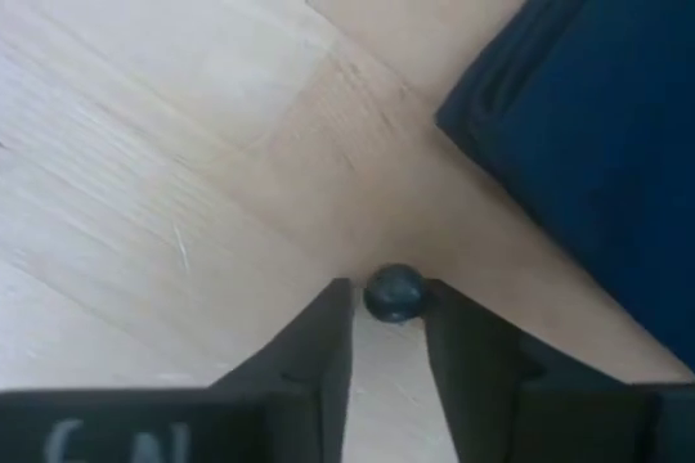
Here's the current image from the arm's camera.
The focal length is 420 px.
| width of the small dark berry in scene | 0.6 inches |
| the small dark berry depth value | 3.9 inches |
